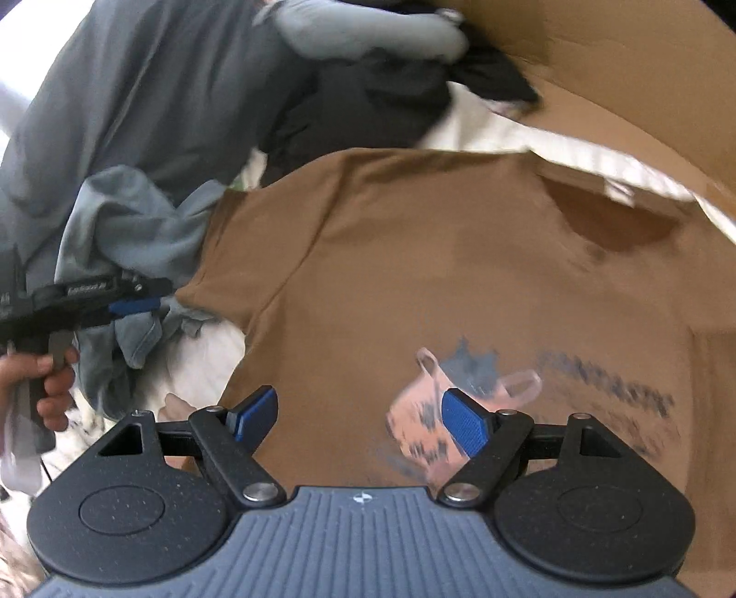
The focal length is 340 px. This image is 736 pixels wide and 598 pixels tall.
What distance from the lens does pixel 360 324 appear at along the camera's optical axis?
300 mm

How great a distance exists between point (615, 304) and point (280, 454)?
0.312 meters

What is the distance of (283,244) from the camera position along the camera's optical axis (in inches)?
14.48

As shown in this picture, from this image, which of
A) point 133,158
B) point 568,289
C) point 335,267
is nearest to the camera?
point 568,289

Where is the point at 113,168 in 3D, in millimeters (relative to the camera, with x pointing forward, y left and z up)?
(369, 372, 213)

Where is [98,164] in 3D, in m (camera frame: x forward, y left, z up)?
(0.368, 0.413, 0.228)

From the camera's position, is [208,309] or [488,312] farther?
[208,309]

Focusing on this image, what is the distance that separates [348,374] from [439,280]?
11.1 centimetres

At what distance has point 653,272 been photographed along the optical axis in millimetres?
214

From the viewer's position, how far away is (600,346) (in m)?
0.214

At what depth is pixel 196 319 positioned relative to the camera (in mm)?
390

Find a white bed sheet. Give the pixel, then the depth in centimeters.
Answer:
(483,129), 34.5 centimeters

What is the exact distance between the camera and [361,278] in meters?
0.317

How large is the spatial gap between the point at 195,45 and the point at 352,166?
0.323 metres

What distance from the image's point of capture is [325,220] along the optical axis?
352 mm

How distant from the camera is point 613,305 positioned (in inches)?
8.70

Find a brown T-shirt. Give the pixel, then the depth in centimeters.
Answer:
(414, 276), 29.8 centimeters

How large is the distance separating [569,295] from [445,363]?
0.382 ft

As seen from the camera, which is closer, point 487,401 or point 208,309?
point 487,401
